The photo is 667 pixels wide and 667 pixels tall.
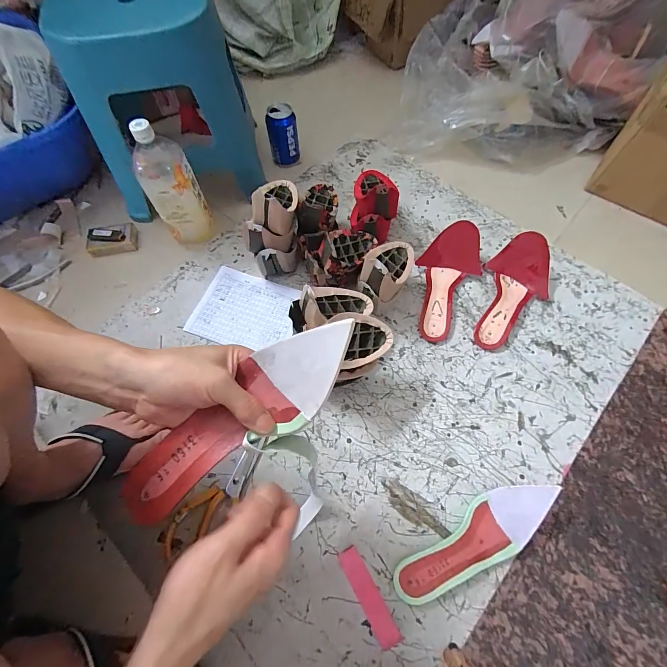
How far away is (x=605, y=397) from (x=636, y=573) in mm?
243

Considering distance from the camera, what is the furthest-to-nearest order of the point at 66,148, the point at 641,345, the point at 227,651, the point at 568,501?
the point at 66,148, the point at 641,345, the point at 568,501, the point at 227,651

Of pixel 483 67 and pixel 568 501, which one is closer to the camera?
pixel 568 501

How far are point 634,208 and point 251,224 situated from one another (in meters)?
0.813

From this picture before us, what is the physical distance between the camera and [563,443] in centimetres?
53.4

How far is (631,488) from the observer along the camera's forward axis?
0.506 m

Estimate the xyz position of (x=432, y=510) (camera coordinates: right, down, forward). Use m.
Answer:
(0.144, 0.257, 0.496)

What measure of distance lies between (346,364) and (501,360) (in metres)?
0.302

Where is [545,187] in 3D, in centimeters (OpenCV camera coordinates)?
(48.0, -33.1, 77.7)

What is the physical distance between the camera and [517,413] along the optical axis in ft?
1.826

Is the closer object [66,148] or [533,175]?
[66,148]

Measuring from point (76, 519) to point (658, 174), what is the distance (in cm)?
117.2

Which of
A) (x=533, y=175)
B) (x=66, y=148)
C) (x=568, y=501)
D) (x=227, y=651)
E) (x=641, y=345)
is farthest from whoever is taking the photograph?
(x=533, y=175)

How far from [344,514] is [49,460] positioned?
1.323 feet

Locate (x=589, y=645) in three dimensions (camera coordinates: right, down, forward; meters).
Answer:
(0.320, 0.390, 0.428)

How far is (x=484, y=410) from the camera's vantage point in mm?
558

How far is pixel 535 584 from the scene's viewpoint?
0.455 metres

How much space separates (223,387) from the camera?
276 mm

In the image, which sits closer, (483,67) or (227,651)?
(227,651)

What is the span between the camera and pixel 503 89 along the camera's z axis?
0.739m

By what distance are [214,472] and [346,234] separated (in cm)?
45.1

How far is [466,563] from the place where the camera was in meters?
0.458

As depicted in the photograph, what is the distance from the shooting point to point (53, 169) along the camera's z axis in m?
0.692
